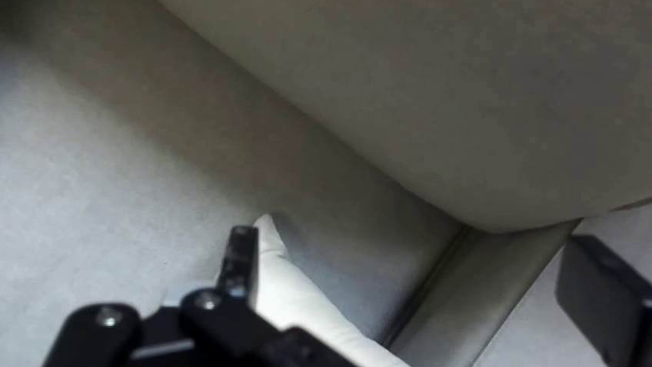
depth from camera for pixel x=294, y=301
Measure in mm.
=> ~467 mm
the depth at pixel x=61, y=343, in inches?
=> ~3.8 in
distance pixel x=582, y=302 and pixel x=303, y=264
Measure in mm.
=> ~422 mm
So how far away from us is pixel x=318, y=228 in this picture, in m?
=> ~0.563 m
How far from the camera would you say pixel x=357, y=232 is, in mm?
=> ~568 mm
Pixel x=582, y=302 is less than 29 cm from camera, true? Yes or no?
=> Yes
